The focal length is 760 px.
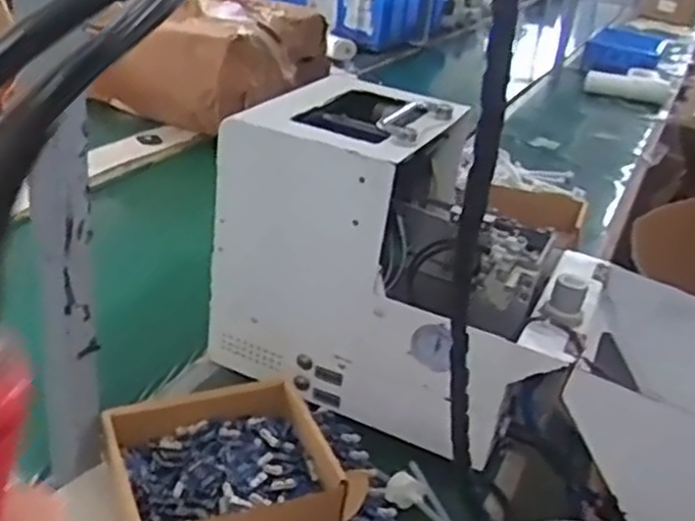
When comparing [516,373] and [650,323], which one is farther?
[650,323]

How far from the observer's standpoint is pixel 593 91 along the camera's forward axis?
2.306 m

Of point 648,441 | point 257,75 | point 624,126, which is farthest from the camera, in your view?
point 624,126

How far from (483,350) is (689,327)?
10.85 inches

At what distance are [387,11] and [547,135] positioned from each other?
2.977 feet

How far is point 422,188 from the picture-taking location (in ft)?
2.465

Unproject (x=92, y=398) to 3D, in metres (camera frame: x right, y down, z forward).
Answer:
(-0.206, 0.112, 0.609)

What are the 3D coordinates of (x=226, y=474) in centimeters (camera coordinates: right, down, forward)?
(-9.7, 17.2, 60.7)

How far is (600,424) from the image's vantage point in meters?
0.631

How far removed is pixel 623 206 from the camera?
146.7 centimetres

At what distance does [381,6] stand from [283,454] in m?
2.001

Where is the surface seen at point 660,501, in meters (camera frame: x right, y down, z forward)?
(0.259, 0.199, 0.641)

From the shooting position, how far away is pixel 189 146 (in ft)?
4.422

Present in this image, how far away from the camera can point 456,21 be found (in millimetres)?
2784

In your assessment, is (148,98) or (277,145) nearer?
(277,145)

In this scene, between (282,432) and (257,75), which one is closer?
(282,432)

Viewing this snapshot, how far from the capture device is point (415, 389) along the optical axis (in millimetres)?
695

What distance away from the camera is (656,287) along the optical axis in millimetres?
784

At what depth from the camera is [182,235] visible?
1.333m

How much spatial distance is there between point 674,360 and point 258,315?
1.454 feet

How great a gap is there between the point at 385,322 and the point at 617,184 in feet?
3.440

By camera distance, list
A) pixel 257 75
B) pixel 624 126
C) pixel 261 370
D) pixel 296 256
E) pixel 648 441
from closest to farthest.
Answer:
pixel 648 441 → pixel 296 256 → pixel 261 370 → pixel 257 75 → pixel 624 126

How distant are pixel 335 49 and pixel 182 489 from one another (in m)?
1.572
